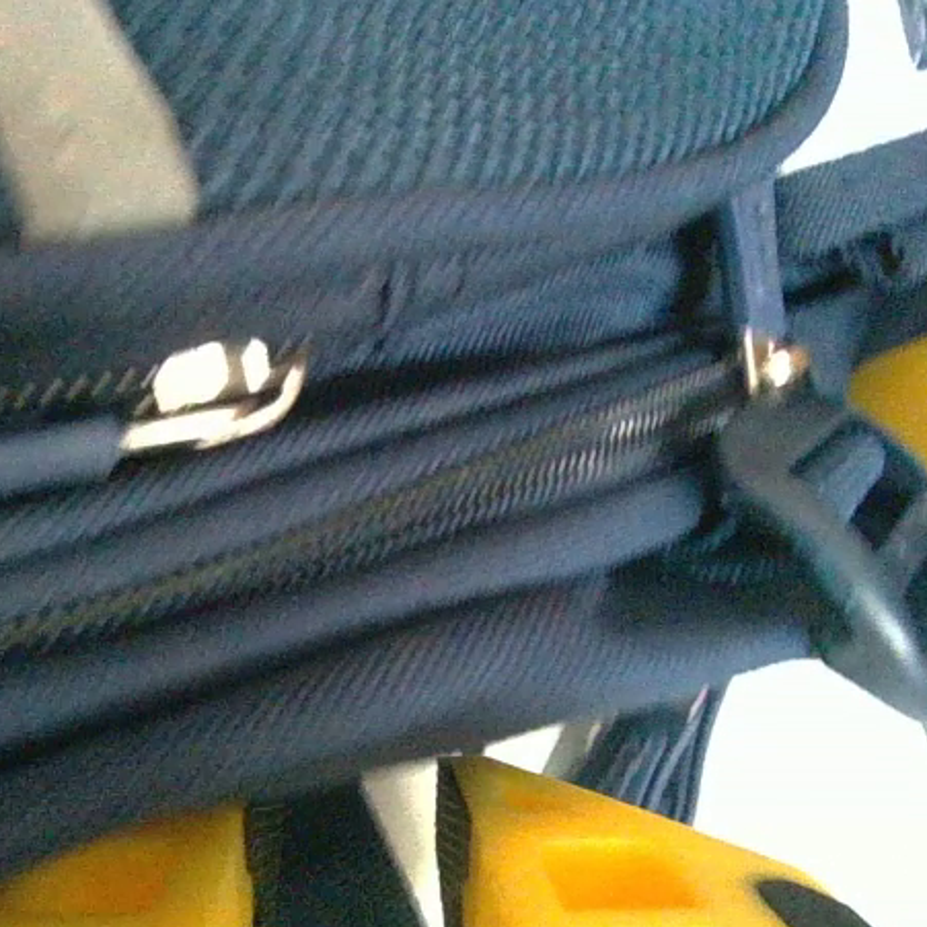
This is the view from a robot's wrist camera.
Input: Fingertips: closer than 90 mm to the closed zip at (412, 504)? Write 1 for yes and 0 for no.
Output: 1
